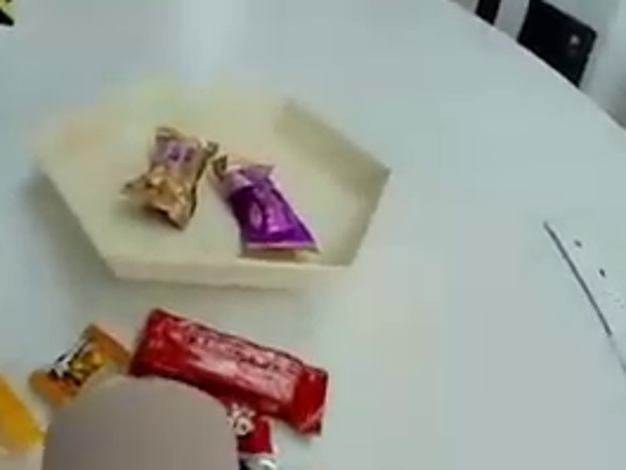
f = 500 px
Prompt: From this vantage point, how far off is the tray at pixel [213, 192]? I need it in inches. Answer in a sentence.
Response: The distance from the camera to the tray at pixel [213, 192] is 12.1 in.

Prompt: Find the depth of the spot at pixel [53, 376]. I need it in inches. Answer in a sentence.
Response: The range from the camera to the spot at pixel [53, 376] is 7.1 in.

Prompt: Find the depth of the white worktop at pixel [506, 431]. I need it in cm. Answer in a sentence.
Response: From the viewpoint of this photo, the white worktop at pixel [506, 431] is 23.8 cm away.

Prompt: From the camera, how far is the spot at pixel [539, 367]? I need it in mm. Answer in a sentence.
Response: The z-distance from the camera to the spot at pixel [539, 367] is 283 mm.

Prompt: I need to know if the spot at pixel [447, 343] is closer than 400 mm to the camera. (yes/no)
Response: yes

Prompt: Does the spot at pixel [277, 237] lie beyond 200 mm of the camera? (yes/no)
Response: yes

